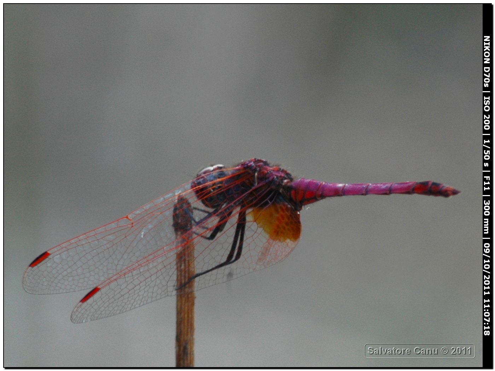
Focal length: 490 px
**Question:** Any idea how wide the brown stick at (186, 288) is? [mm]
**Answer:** about 2 millimeters

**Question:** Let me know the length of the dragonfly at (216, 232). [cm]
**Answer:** about 5.8 centimeters

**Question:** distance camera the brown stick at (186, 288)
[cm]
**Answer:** about 6.1 centimeters

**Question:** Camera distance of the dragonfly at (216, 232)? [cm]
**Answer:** about 6.6 centimeters

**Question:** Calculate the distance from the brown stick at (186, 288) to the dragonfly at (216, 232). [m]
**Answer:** about 0.009 meters

